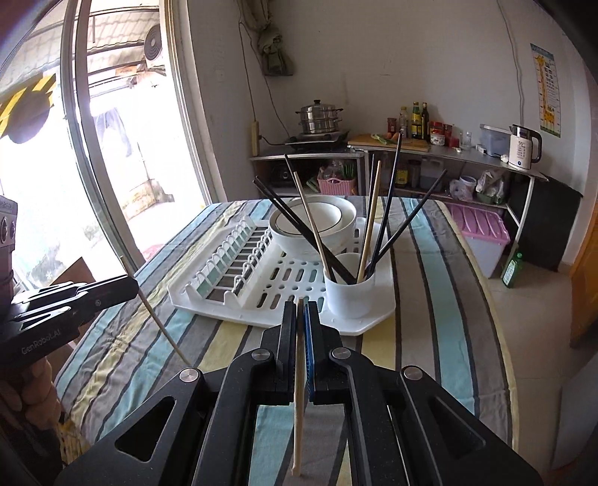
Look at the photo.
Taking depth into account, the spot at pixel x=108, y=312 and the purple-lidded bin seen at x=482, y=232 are 63.1 inches apart.
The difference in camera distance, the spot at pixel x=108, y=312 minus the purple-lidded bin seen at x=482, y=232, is -24.3 inches.
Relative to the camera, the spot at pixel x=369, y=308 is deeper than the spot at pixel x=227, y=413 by 9.4 inches.
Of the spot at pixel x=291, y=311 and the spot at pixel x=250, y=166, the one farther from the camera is the spot at pixel x=250, y=166.
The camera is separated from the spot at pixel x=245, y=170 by 54.9 inches.
